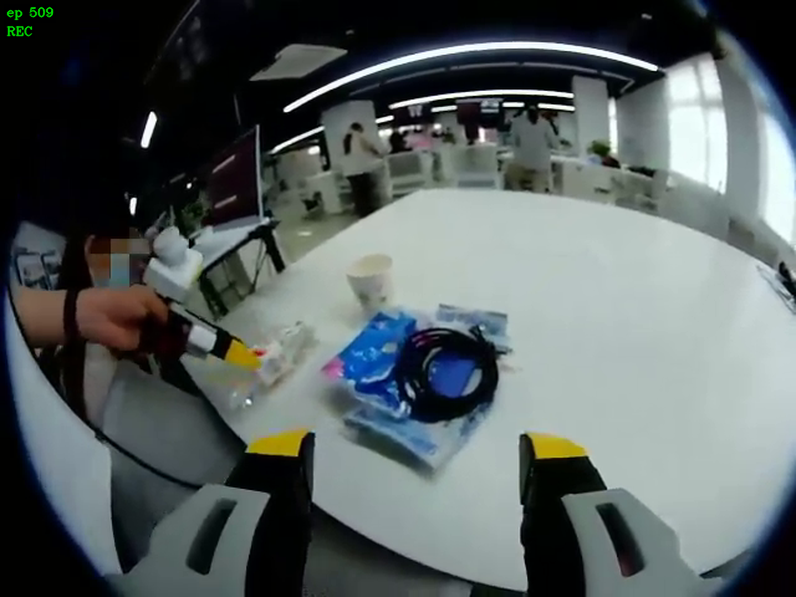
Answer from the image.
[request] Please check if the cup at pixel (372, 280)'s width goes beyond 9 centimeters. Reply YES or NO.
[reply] NO
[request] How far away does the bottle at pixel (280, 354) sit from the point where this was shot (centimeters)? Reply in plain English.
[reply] Close to 31.4 centimeters.
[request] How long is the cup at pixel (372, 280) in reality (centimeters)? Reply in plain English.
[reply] Maybe 8.8 centimeters.
